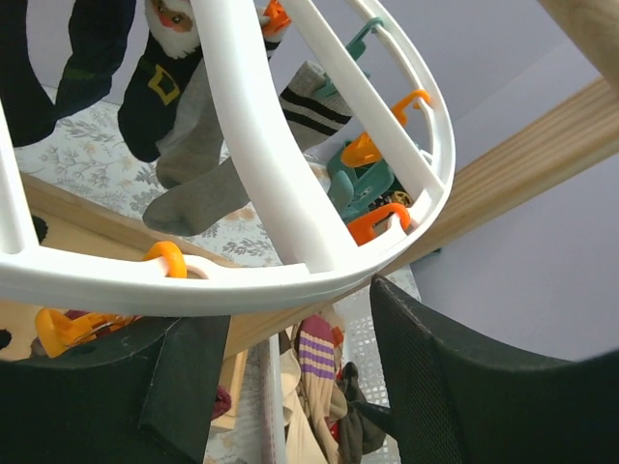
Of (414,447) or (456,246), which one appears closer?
(414,447)

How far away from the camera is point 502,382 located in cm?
4.8

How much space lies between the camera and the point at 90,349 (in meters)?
0.075

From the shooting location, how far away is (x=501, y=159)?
257 millimetres

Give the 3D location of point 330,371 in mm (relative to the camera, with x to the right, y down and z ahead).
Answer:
(47, 223, 621)

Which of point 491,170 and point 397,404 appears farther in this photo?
point 491,170

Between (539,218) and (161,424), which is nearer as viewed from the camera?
(161,424)

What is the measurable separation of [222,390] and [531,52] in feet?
2.962

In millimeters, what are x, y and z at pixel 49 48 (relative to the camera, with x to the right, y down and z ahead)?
(-385, -286, 572)

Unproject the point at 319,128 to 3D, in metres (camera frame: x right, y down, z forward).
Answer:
(0.016, -0.094, 0.331)

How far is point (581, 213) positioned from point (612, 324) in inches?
8.40

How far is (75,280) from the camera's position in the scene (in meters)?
0.083

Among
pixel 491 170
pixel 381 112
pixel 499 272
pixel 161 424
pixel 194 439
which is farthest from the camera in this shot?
pixel 499 272

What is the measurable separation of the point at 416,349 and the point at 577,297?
32.30 inches

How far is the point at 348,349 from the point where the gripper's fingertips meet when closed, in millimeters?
607

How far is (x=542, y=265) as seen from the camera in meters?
0.780

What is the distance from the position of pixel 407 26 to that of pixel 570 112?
0.551 m

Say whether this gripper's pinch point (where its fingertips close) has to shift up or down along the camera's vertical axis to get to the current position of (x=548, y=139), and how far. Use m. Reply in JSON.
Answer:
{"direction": "up", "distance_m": 0.077}

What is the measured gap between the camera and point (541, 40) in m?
0.783

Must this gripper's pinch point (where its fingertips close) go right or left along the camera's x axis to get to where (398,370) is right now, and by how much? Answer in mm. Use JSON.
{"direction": "right", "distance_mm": 27}

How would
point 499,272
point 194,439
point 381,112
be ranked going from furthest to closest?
point 499,272 → point 381,112 → point 194,439

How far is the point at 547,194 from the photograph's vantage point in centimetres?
78.7

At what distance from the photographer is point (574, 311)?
2.381 ft

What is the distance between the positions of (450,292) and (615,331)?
0.325m

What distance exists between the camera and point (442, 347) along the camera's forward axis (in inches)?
3.00

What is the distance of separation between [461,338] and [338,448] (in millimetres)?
598

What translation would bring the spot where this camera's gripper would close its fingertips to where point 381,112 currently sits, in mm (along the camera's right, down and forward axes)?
(43, -82, 46)
